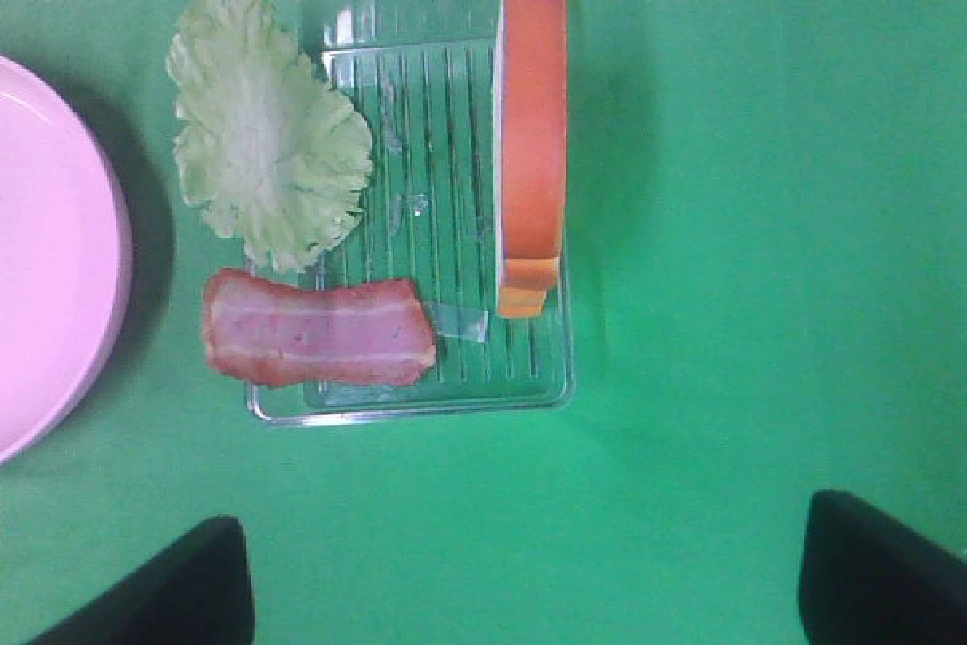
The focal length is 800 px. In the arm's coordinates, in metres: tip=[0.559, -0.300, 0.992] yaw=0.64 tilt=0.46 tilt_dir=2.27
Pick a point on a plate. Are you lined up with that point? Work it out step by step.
Plate: pixel (66, 232)
Spot straight below the gripper: (513, 472)
Offset right in the image ~ -0.201 m
Offset up in the image ~ 0.106 m
Image right, in the arm's axes = (cos(yaw), sin(yaw)) = (cos(0.64), sin(0.64)) = (0.802, 0.597)
Image up, in the arm's axes = (-sin(yaw), cos(yaw)) = (-0.597, 0.802)
Move = offset right * image right + offset up * image up = -0.201 * (0.802, 0.597) + 0.106 * (-0.597, 0.802) = (-0.224, -0.035) m
Goal = tip + move = (0.559, -0.300) + (-0.224, -0.035) = (0.335, -0.335) m
Distance to move = sqrt((-0.224)**2 + (-0.035)**2) = 0.227 m
Lined up (within 0.02 m)? 0.227 >= 0.02, so no
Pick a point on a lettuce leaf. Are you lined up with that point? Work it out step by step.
Lettuce leaf: pixel (275, 144)
Spot straight below the gripper: (513, 472)
Offset right in the image ~ -0.105 m
Offset up in the image ~ 0.143 m
Image right, in the arm's axes = (cos(yaw), sin(yaw)) = (cos(0.64), sin(0.64)) = (0.802, 0.597)
Image up, in the arm's axes = (-sin(yaw), cos(yaw)) = (-0.597, 0.802)
Move = offset right * image right + offset up * image up = -0.105 * (0.802, 0.597) + 0.143 * (-0.597, 0.802) = (-0.170, 0.052) m
Goal = tip + move = (0.559, -0.300) + (-0.170, 0.052) = (0.389, -0.248) m
Distance to move = sqrt((-0.170)**2 + 0.052**2) = 0.178 m
Lined up (within 0.02 m)? 0.178 >= 0.02, so no
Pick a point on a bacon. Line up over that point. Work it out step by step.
Bacon: pixel (272, 334)
Spot straight below the gripper: (513, 472)
Offset right in the image ~ -0.102 m
Offset up in the image ~ 0.059 m
Image right, in the arm's axes = (cos(yaw), sin(yaw)) = (cos(0.64), sin(0.64)) = (0.802, 0.597)
Image up, in the arm's axes = (-sin(yaw), cos(yaw)) = (-0.597, 0.802)
Move = offset right * image right + offset up * image up = -0.102 * (0.802, 0.597) + 0.059 * (-0.597, 0.802) = (-0.117, -0.014) m
Goal = tip + move = (0.559, -0.300) + (-0.117, -0.014) = (0.442, -0.314) m
Distance to move = sqrt((-0.117)**2 + (-0.014)**2) = 0.118 m
Lined up already (within 0.02 m)? 0.118 >= 0.02, so no
